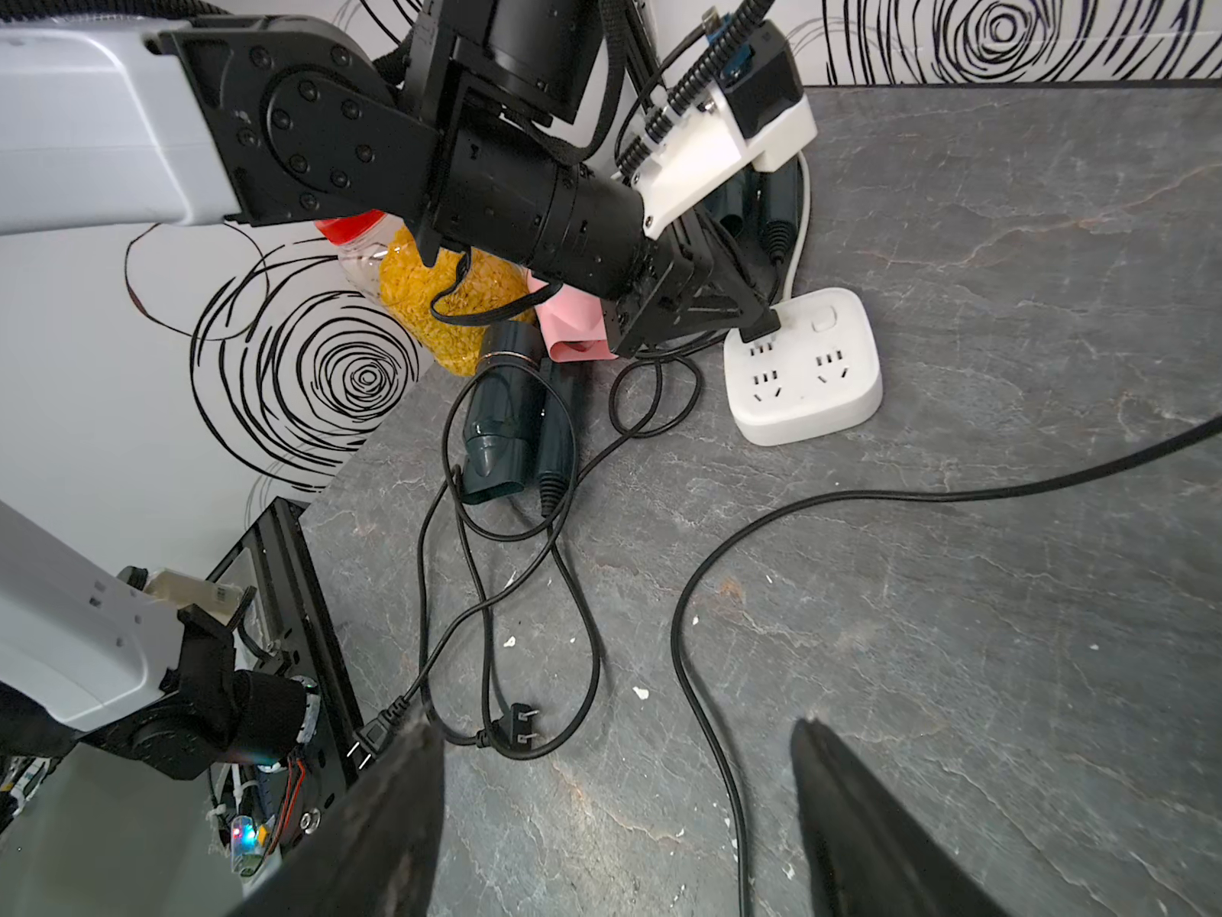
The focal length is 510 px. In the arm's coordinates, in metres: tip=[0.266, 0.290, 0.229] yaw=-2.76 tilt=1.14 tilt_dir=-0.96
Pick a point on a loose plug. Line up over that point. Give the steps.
Loose plug: at (522, 727)
Going straight down, the gripper lands at: (811, 817)
Error right in the image ≈ -0.179 m
Error up in the image ≈ 0.049 m
Image right, in the arm's axes = (cos(yaw), sin(yaw)) = (cos(-2.76), sin(-2.76)) = (-0.928, -0.372)
Image up, in the arm's axes = (-sin(yaw), cos(yaw)) = (0.372, -0.928)
Move = error right × image right + error up × image up = -0.179 × (-0.928, -0.372) + 0.049 × (0.372, -0.928) = (0.184, 0.021) m
Goal = tip + move = (0.266, 0.290) + (0.184, 0.021) = (0.450, 0.311) m
Distance to move = √(0.184² + 0.021²) = 0.185 m
Lined up already (within 0.02 m)? 0.185 ≥ 0.02, so no
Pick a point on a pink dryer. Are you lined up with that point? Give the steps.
Pink dryer: at (570, 317)
Going straight down, the gripper lands at: (811, 817)
Error right in the image ≈ -0.128 m
Error up in the image ≈ 0.347 m
Image right, in the arm's axes = (cos(yaw), sin(yaw)) = (cos(-2.76), sin(-2.76)) = (-0.928, -0.372)
Image up, in the arm's axes = (-sin(yaw), cos(yaw)) = (0.372, -0.928)
Move = error right × image right + error up × image up = -0.128 × (-0.928, -0.372) + 0.347 × (0.372, -0.928) = (0.248, -0.274) m
Goal = tip + move = (0.266, 0.290) + (0.248, -0.274) = (0.514, 0.016) m
Distance to move = √(0.248² + (-0.274)²) = 0.370 m
Lined up (within 0.02 m)? 0.370 ≥ 0.02, so no
